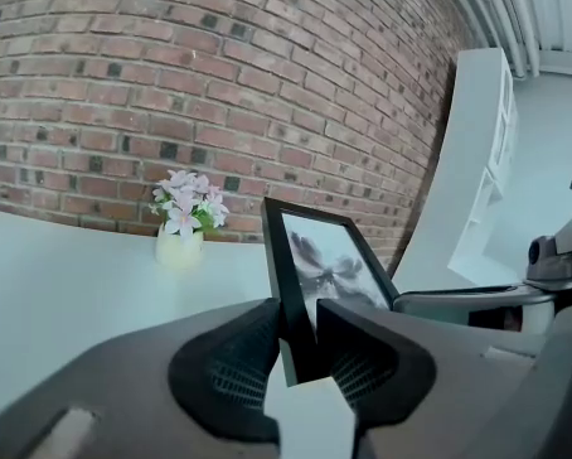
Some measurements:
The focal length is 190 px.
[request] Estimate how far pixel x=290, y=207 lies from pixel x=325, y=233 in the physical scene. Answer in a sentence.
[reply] Between pixel x=325, y=233 and pixel x=290, y=207, the distance is 4.0 cm.
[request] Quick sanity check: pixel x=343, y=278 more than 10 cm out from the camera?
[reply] yes
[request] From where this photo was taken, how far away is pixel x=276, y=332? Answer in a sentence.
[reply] The z-distance from the camera to pixel x=276, y=332 is 11.1 cm.
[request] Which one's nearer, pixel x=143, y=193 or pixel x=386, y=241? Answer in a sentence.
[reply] Looking at pixel x=143, y=193 and pixel x=386, y=241, what sits nearer the lens is pixel x=143, y=193.
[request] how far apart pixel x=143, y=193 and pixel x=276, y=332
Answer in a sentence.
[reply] The 3D distance between pixel x=143, y=193 and pixel x=276, y=332 comes to 50.2 cm.
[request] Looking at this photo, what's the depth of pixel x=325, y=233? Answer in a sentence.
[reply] The distance between the lens and pixel x=325, y=233 is 16.8 cm.
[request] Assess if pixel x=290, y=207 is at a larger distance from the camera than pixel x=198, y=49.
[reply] no
